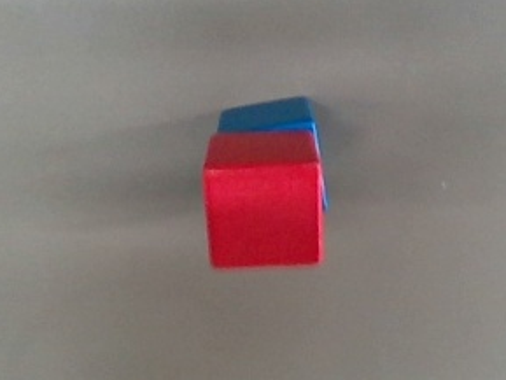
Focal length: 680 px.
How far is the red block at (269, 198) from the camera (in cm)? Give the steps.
True size ≈ 4.7 cm
Opposite edges: (206, 201), (321, 197)
Apparent size = √((321 − 206)² + (201 − 197)²) = 115 px
Distance from the camera = focal length × true size / apparent size = 680 × 4.7 / 115 = 27.8 cm
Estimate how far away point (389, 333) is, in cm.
42.6
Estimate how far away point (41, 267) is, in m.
0.406
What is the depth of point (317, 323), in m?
0.423
